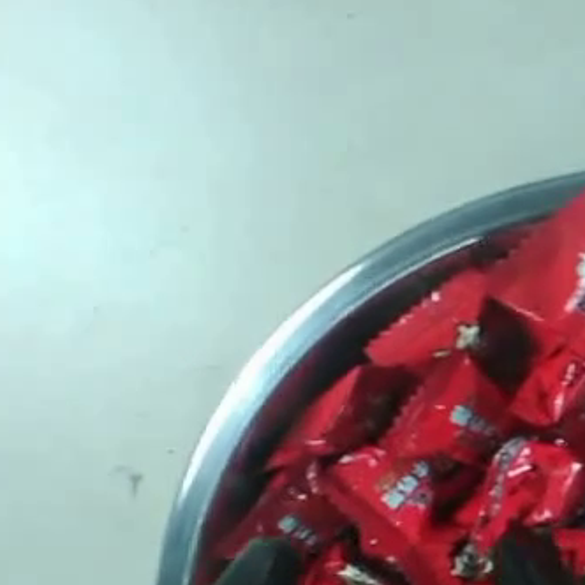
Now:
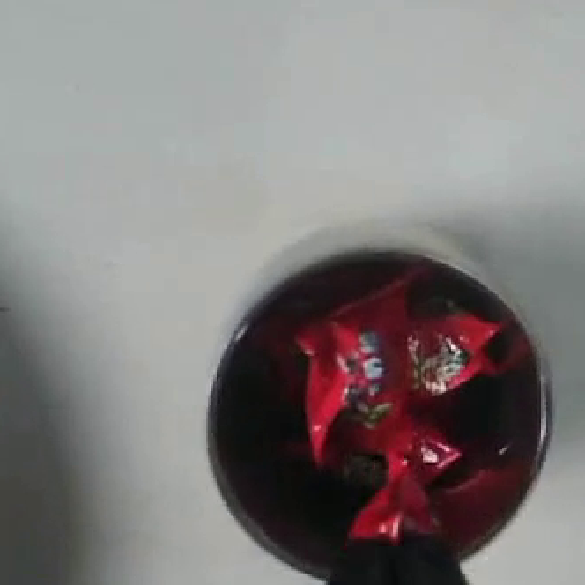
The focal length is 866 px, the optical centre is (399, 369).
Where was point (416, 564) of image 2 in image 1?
on the gripper
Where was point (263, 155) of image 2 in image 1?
out of view
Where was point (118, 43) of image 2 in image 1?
out of view
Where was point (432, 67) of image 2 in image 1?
out of view
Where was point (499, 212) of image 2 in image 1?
out of view
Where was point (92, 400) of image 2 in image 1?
out of view
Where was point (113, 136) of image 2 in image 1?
out of view
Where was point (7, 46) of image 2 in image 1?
out of view
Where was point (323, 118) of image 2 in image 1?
out of view
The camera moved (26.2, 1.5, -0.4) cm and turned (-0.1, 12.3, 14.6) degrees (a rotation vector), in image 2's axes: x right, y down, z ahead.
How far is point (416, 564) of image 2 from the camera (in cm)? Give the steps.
Same point in image 1: it moves with the camera, so can't triangulate
Depth ≈ 10.6 cm
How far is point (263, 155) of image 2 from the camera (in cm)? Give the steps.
Same point in image 1: out of view, so can't triangulate
Depth ≈ 23.1 cm
